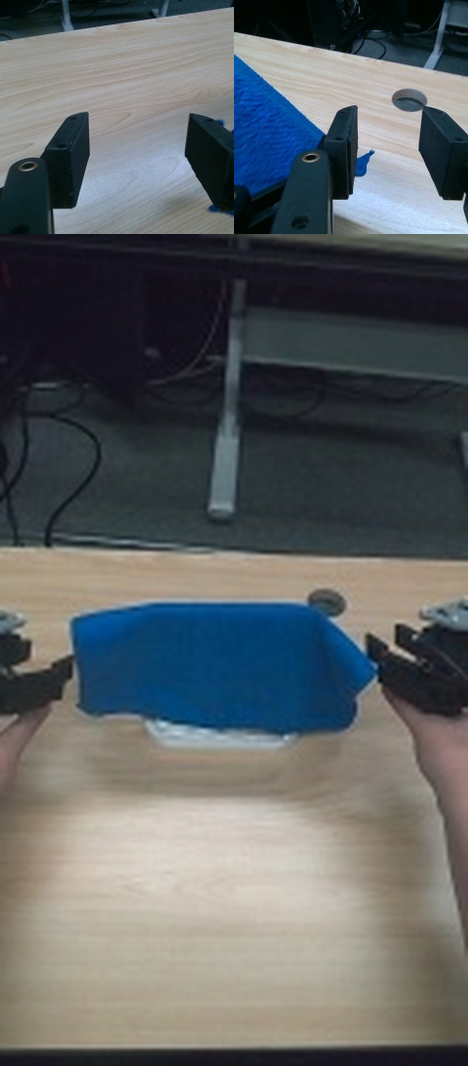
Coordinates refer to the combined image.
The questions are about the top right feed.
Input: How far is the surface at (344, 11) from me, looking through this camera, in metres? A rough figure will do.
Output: 1.53 m
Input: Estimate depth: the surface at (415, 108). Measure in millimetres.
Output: 284 mm
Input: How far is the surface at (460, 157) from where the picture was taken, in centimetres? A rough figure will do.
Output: 7 cm
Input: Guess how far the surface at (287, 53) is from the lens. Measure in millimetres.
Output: 420 mm
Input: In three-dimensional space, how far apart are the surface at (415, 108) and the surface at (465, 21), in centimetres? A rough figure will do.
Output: 129 cm
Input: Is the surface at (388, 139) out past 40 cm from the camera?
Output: No
